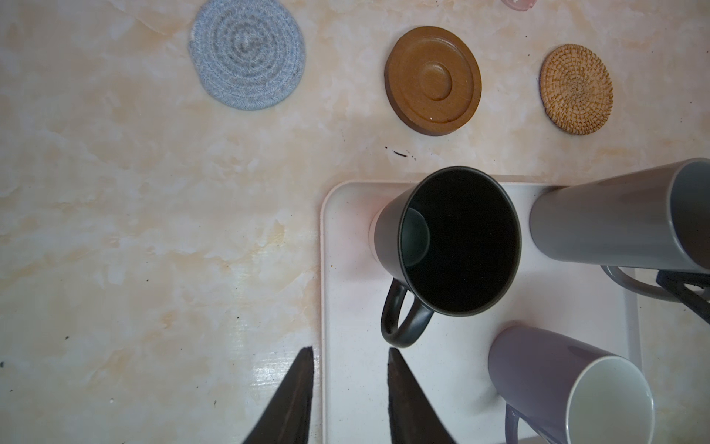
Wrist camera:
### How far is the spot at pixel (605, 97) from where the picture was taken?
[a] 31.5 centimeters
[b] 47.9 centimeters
[a] 31.5 centimeters

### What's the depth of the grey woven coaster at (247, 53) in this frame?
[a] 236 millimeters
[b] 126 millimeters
[a] 236 millimeters

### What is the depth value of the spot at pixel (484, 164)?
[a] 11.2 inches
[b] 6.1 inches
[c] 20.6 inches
[a] 11.2 inches

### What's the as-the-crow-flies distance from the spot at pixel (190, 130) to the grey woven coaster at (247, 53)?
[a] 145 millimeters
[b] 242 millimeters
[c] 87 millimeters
[c] 87 millimeters

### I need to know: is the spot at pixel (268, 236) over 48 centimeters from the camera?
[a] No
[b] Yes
[a] No

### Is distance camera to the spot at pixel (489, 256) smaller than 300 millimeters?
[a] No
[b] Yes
[b] Yes

